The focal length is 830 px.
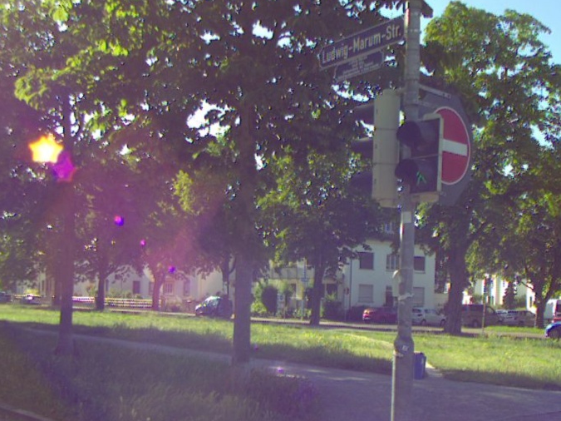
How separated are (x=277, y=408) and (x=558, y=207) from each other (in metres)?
37.5

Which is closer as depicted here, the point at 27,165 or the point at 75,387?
the point at 75,387

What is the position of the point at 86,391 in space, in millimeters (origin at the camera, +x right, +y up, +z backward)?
(-2885, -2583, -11927)

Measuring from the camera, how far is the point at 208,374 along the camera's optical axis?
11.7 meters

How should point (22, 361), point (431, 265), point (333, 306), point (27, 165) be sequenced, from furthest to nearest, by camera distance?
1. point (431, 265)
2. point (333, 306)
3. point (27, 165)
4. point (22, 361)

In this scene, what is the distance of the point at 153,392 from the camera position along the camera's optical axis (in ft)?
33.7

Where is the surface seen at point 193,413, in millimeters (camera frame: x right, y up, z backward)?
(-923, -2054, -8470)

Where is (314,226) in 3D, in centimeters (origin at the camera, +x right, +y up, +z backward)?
(178, -91, -4525)

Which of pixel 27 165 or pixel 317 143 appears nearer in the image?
pixel 317 143

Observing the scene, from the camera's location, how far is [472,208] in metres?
36.9

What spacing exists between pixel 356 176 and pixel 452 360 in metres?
13.5

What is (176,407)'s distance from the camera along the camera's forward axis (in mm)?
8699

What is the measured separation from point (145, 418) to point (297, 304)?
6539 centimetres

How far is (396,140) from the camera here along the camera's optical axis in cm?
675

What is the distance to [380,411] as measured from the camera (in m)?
10.3

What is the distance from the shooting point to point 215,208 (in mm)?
54061

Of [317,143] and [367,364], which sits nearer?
[317,143]

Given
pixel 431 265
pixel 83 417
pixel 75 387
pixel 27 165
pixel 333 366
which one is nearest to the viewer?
pixel 83 417

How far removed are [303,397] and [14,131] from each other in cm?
928

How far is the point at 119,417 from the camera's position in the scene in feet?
29.2

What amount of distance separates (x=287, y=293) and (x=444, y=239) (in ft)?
96.6

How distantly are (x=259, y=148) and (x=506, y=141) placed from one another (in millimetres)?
24642

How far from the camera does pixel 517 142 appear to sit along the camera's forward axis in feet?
120
